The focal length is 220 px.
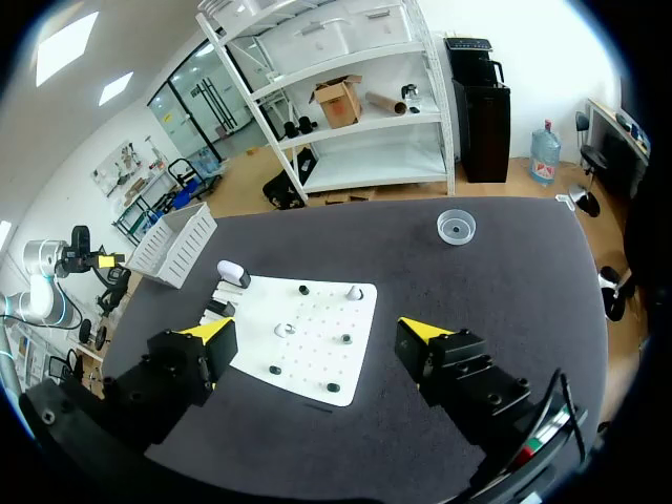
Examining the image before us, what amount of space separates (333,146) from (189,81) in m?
3.211

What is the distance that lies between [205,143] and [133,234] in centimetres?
225.5

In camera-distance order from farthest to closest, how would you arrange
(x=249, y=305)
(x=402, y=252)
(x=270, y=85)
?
(x=270, y=85), (x=249, y=305), (x=402, y=252)

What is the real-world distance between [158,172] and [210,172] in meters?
1.696

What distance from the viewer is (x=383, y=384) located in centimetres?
20.2

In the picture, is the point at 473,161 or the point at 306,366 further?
the point at 473,161

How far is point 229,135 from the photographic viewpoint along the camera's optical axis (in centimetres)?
352.0

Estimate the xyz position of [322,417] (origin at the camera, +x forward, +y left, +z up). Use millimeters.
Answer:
(197, 0, -197)

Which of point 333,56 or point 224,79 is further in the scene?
point 224,79

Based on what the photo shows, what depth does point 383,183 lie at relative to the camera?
144.8cm

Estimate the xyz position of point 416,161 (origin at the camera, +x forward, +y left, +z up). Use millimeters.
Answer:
(1419, -672, 603)

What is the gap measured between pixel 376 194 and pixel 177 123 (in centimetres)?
423.1

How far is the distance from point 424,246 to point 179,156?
527.3 cm

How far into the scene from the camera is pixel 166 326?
1.281 ft

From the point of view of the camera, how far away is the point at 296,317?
11.60 inches

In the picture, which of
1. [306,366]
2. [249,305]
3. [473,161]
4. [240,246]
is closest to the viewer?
[306,366]

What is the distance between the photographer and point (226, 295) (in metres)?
0.374

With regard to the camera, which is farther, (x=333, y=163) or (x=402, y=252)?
(x=333, y=163)

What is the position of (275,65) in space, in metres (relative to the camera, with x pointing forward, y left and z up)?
(1.243, 0.356, 1.355)

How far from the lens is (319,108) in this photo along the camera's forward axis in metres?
1.519

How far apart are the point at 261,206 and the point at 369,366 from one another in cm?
207.8

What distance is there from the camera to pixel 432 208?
1.114 ft

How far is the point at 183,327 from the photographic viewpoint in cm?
36.9
